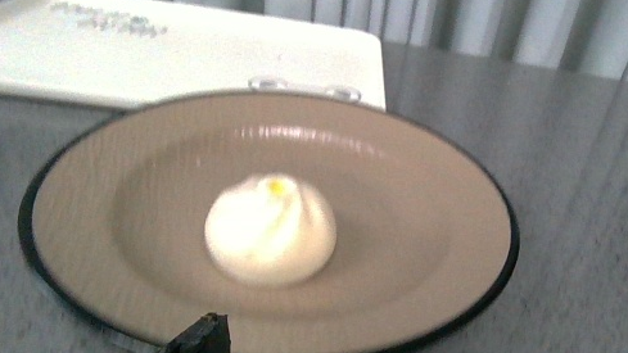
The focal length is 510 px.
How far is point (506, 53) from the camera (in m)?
0.685
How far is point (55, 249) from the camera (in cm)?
19.0
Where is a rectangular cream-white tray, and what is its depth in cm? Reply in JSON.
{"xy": [58, 43], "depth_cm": 47.4}
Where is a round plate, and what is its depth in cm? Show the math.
Pixel: (112, 215)
Endpoints: (19, 224), (516, 244)
Size in pixels = √((516 − 19)² + (244 − 224)²) = 497 px
Real size ≈ 20.7 cm
Depth = focal length × real size ÷ size in pixels = 510 × 20.7 ÷ 497 = 21.2 cm
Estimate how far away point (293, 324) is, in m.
0.189
